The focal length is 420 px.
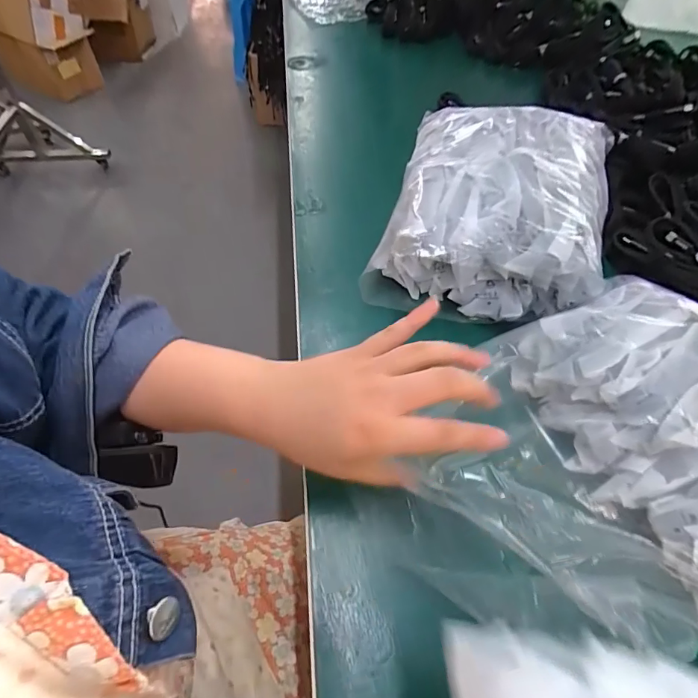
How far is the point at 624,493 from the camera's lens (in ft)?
0.976

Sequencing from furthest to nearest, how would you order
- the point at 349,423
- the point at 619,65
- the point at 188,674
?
the point at 619,65, the point at 188,674, the point at 349,423

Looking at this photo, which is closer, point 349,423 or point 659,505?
point 349,423

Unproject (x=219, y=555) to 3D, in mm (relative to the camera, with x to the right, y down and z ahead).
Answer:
(-129, 206, 402)

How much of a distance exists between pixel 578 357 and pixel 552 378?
2.6cm

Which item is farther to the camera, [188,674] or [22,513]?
[188,674]

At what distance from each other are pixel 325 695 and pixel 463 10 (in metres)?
1.015

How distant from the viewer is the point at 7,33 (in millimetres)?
1946

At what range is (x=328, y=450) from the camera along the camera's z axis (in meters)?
0.243

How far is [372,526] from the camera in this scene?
29.3cm

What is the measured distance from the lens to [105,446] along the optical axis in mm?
263

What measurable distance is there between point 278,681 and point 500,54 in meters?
0.934

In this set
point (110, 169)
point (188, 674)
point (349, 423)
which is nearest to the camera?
point (349, 423)

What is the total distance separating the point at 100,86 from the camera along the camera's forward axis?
2082mm

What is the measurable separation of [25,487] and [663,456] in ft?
1.205

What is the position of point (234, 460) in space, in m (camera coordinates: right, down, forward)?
(-0.199, 0.194, 0.706)

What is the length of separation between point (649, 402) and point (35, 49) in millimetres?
2659

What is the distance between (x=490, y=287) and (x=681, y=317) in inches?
5.51

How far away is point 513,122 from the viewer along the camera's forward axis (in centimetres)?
46.3

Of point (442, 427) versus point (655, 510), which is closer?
point (442, 427)

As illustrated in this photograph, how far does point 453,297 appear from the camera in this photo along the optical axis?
406 millimetres

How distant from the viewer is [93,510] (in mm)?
179

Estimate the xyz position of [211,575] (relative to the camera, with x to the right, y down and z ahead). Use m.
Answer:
(-0.135, 0.222, 0.395)
